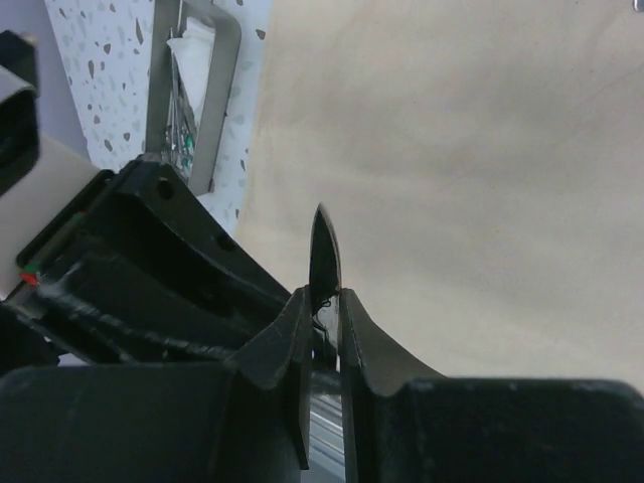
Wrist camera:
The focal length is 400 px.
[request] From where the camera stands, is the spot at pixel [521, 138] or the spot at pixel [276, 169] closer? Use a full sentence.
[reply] Of the spot at pixel [521, 138] and the spot at pixel [276, 169], the one in front from the camera's view is the spot at pixel [521, 138].
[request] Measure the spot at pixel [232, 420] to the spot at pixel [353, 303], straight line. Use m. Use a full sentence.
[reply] From the spot at pixel [232, 420] to the spot at pixel [353, 303] it is 0.083 m.
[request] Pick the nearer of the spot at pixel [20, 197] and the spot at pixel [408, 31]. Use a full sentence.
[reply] Checking the spot at pixel [20, 197] against the spot at pixel [408, 31], the one with less depth is the spot at pixel [20, 197].
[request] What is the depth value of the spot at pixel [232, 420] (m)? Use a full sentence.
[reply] The image puts the spot at pixel [232, 420] at a depth of 0.042 m.
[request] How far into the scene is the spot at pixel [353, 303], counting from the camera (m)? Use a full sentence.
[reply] The distance from the camera to the spot at pixel [353, 303] is 0.123 m.
